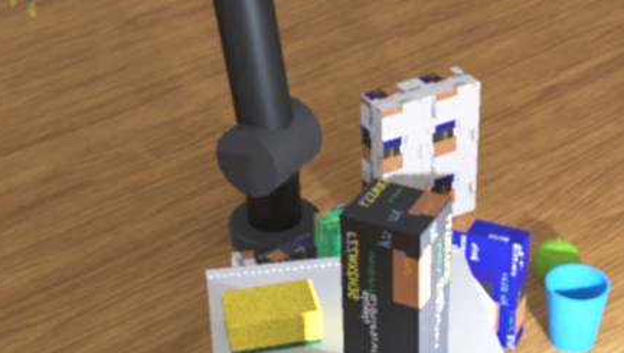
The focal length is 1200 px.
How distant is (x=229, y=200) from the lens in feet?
6.297

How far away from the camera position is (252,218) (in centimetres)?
177.6

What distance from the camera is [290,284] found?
1.165m

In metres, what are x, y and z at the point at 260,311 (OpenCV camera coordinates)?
(-0.049, 0.128, 1.130)

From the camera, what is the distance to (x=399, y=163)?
175.0 centimetres

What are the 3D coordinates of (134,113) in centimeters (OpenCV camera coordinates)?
(-32.4, -11.6, 218.7)

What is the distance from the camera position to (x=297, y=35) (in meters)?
2.442

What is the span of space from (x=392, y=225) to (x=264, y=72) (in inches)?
28.83

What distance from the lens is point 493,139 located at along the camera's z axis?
6.737 feet

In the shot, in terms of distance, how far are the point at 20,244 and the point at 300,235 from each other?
0.440 m

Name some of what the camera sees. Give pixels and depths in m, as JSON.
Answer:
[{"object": "sponge", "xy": [271, 317], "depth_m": 1.122}, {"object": "box", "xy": [424, 136], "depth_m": 1.749}]

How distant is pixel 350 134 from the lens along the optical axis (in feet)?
6.844

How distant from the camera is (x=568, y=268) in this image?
5.171ft

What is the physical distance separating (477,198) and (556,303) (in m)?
0.393
